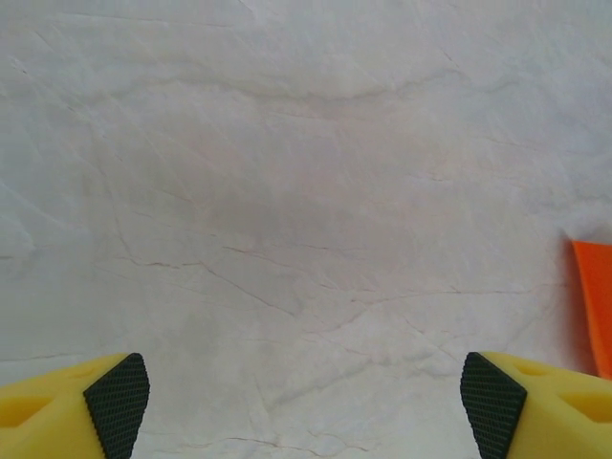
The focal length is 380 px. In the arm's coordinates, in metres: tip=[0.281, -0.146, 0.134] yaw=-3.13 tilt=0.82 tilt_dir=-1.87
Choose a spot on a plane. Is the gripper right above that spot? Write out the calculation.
Plane: at (595, 301)
Going straight down, the gripper lands at: (232, 362)
Error right in the picture ≈ 0.247 m
Error up in the picture ≈ 0.038 m
Picture right, in the arm's axes = (cos(yaw), sin(yaw)) = (cos(-3.13), sin(-3.13)) = (-1.000, -0.012)
Picture up, in the arm's axes = (-sin(yaw), cos(yaw)) = (0.012, -1.000)
Move = error right × picture right + error up × picture up = 0.247 × (-1.000, -0.012) + 0.038 × (0.012, -1.000) = (-0.247, -0.041) m
Target = tip + move = (0.281, -0.146) + (-0.247, -0.041) = (0.034, -0.187) m
Length of the move = √((-0.247)² + (-0.041)²) = 0.250 m
Lined up (within 0.02 m)? 0.250 ≥ 0.02, so no
